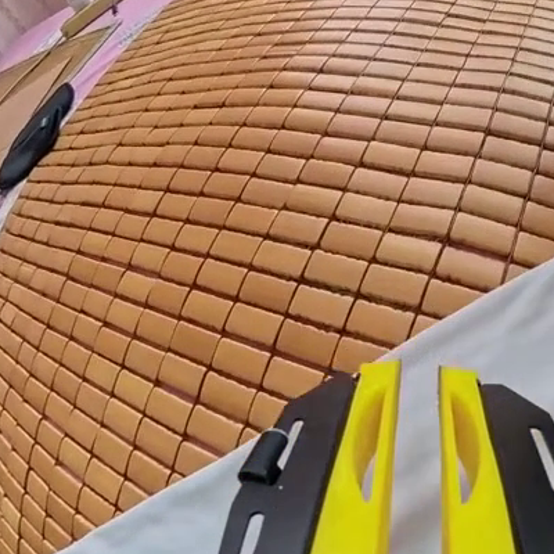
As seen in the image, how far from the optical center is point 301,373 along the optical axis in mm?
258

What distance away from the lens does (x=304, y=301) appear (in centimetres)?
27.8

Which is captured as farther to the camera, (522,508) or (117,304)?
(117,304)

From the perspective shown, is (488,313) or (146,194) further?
(146,194)

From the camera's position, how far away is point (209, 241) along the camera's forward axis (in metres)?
0.342

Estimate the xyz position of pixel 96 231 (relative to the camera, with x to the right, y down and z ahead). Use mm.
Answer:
(-200, -54, 427)

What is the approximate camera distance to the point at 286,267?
0.973 ft

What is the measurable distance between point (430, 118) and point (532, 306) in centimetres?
18.8

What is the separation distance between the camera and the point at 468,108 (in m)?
0.297

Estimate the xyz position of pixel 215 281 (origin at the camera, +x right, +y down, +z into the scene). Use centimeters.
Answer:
(-4.9, 0.3, 32.1)

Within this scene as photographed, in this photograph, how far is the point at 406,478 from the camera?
0.647 ft

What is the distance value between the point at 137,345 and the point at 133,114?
327mm

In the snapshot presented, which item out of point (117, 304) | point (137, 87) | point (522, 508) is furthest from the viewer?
point (137, 87)

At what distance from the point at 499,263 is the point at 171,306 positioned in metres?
0.256

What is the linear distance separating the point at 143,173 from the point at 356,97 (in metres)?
0.233

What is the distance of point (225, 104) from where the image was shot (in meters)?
0.425

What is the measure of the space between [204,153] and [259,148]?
2.52 inches

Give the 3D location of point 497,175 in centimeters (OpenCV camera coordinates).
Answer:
(15.7, -8.4, 25.8)

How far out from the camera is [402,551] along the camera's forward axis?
181 millimetres

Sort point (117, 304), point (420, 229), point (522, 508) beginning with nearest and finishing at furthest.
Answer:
point (522, 508) < point (420, 229) < point (117, 304)

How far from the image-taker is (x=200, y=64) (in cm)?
50.0

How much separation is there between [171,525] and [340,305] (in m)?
0.204

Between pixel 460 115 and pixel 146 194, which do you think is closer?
pixel 460 115
